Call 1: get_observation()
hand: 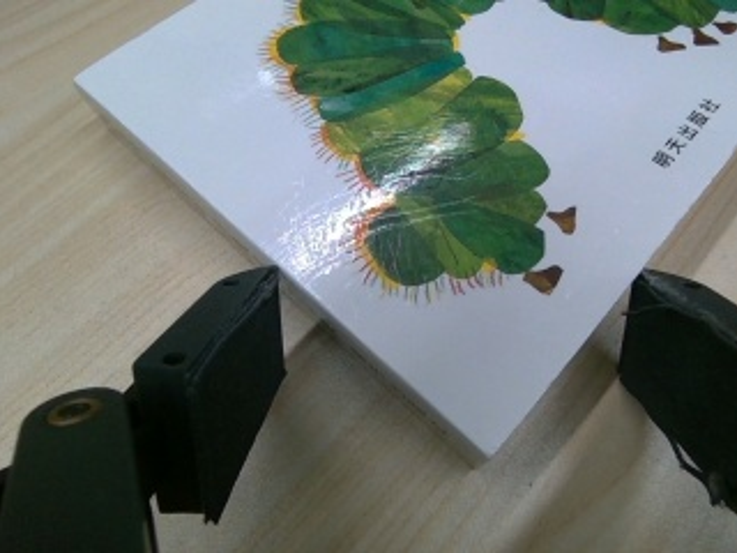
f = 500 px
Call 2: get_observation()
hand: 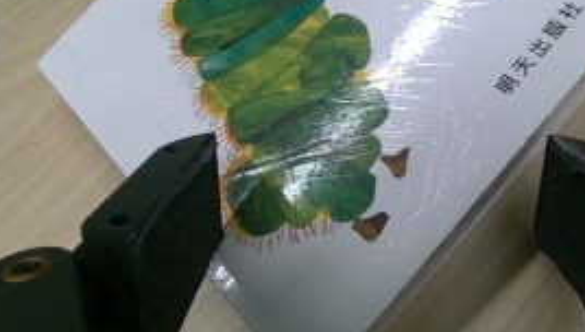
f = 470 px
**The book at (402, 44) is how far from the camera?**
Approximately 9.2cm

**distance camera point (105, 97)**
Approximately 12.5cm

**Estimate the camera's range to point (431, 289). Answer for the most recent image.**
Approximately 10.5cm

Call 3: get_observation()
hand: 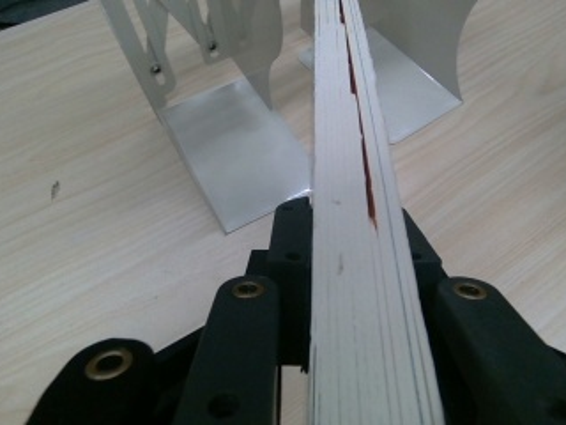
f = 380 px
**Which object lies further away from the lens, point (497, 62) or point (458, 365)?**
Point (497, 62)

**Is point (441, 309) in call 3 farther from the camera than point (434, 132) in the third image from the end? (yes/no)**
No

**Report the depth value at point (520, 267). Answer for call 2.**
Approximately 10.1cm

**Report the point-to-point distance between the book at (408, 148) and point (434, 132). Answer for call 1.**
Approximately 0.7cm

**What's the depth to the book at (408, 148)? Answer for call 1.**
Approximately 9.9cm

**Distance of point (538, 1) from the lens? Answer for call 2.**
Approximately 8.4cm

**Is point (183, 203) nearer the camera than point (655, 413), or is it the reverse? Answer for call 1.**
Point (655, 413)

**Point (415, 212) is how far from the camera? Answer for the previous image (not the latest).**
Approximately 8.2cm

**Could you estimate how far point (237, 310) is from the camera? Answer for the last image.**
Approximately 6.9cm

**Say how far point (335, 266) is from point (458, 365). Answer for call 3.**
Approximately 2.7cm

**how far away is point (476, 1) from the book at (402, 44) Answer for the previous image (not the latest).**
Approximately 1.7cm

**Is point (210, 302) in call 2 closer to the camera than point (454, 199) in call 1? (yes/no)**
No

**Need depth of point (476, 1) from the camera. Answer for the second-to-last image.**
Approximately 8.8cm

